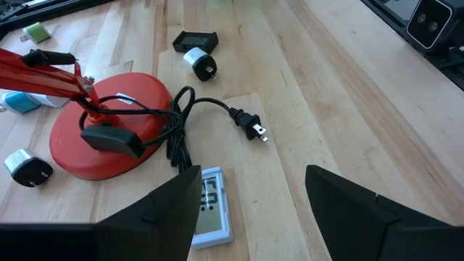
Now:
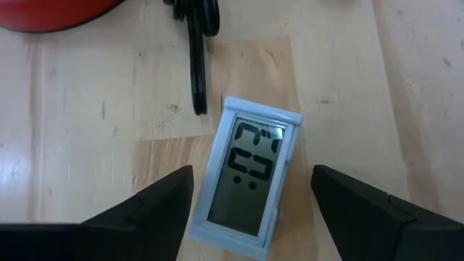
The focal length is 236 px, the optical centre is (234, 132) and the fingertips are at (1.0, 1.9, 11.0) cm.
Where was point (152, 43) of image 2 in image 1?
[161, 179]
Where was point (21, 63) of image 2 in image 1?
[88, 196]
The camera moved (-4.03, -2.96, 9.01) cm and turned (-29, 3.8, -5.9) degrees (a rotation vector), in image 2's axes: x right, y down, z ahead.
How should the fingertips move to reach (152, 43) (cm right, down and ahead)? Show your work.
In image 1: (161, 179)
Lens distortion: small
Without the rotation = (161, 179) rotated by (29, -3.8, 5.9) degrees = (142, 47)
Disparity in x = 142 - 152 = -10 px
Pixels from centre = 142 - 234 = -92 px
Depth = (focal length * move right - pixels from centre * move ahead) / disparity = (236 * (-4.03) - (-92) * 9.01) / (-10) = (-951.08 - (-828.92)) / (-10) = -122.16 / (-10) = 12.2 cm
Right of the camera = (x - centre x) * depth / focal length = (152 - 234) * 12.2 / 236 = -4.2 cm
Down from the camera = (y - centre y) * depth / focal length = (43 - 132) * 12.2 / 236 = -4.6 cm
From the fingertips = (right, down, depth) - fingertips = (-4.2, -4.6, 12.2) - (1.0, 1.9, 11.0) = (-5.2, -6.5, 1.2) cm
If I closed now, would that point be between the fingertips? no
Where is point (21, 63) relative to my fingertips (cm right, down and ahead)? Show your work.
In image 1: (88, 196)
Lens distortion: small
Without the rotation = (88, 196) rotated by (29, -3.8, 5.9) degrees = (64, 57)
Disparity in x = 64 - 21 = 43 px
Pixels from centre = 64 - 234 = -170 px
Depth = (focal length * move right - pixels from centre * move ahead) / disparity = (236 * (-4.03) - (-170) * 9.01) / 43 = (-951.08 - (-1531.7)) / 43 = 580.62 / 43 = 13.5 cm
Right of the camera: about -12.4 cm
Down from the camera: about -4.0 cm
From the fingertips = (right, down, depth) - fingertips = (-12.4, -4.0, 13.5) - (1.0, 1.9, 11.0) = (-13.4, -5.9, 2.5) cm
If I closed now, would that point be between the fingertips? no
